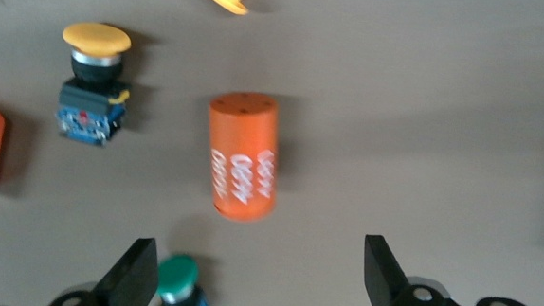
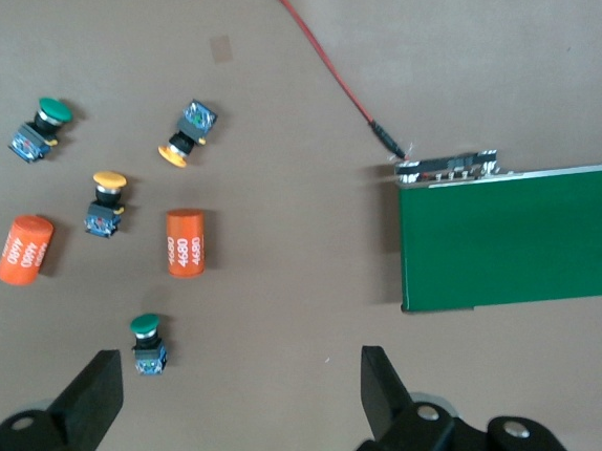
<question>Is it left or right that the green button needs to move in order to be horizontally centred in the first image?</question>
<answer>Right</answer>
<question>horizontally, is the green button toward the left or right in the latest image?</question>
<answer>Left</answer>
